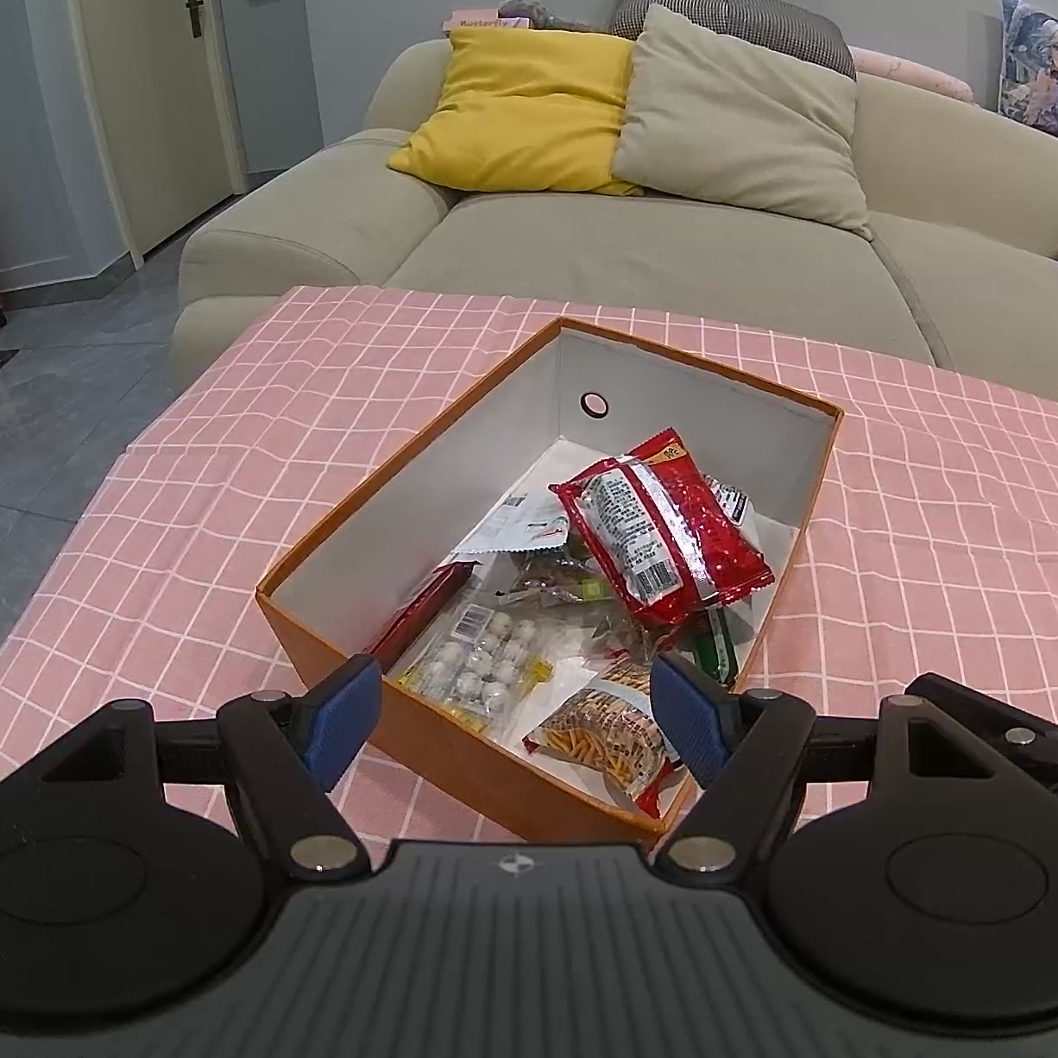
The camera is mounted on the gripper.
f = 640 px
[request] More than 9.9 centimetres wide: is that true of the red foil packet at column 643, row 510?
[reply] no
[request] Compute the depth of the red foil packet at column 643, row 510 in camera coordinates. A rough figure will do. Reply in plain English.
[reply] The range from the camera to the red foil packet at column 643, row 510 is 36 centimetres.
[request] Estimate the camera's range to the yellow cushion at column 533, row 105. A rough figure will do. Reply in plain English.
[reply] The yellow cushion at column 533, row 105 has a depth from the camera of 94 centimetres.
